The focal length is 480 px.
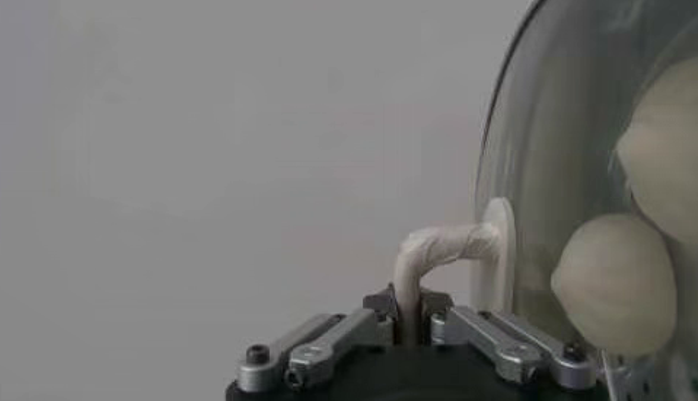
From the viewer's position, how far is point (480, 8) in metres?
0.458

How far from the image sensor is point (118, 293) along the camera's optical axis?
0.495 metres

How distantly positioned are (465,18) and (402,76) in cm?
8.4

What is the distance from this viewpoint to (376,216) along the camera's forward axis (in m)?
0.481

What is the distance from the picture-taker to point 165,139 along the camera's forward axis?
478mm

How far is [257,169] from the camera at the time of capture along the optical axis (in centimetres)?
47.9

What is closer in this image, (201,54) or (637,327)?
(637,327)

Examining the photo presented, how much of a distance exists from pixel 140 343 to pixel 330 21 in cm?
37.3

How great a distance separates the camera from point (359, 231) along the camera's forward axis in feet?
1.585

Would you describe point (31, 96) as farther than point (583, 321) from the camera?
Yes

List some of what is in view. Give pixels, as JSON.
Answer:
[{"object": "clear glass cover", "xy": [593, 193]}]

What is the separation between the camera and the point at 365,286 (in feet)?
1.606

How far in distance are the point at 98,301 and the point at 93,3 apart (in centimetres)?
29.1

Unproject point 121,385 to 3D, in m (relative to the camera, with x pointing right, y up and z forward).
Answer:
(-0.231, -0.188, 0.504)

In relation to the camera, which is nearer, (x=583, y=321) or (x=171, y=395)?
(x=583, y=321)

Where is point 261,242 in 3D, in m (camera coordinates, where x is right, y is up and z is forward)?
(-0.086, -0.042, 0.486)

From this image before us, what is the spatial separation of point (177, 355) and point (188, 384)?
3.3 centimetres

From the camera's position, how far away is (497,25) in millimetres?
458
